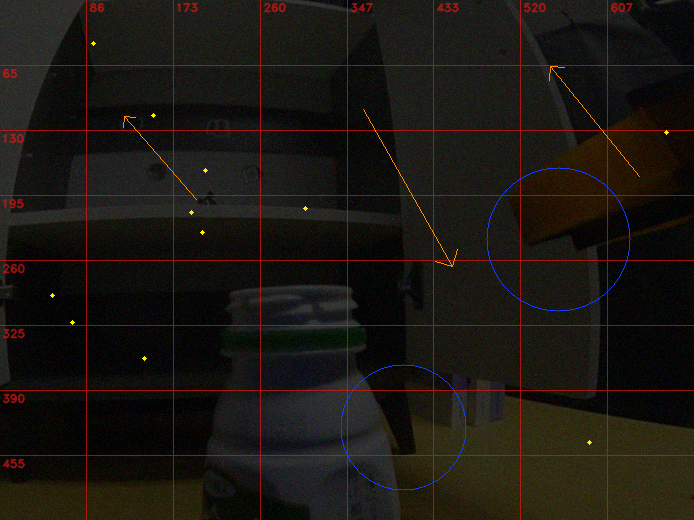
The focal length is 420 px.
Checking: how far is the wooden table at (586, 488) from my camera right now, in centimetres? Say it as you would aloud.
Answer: Thirty-four centimetres.
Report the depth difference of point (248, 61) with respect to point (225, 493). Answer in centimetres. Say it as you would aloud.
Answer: Sixty-five centimetres.
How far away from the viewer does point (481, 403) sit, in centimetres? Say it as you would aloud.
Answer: Sixty-one centimetres.
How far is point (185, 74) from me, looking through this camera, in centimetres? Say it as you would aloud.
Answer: Seventy-two centimetres.
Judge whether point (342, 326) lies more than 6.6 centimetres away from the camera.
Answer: Yes.
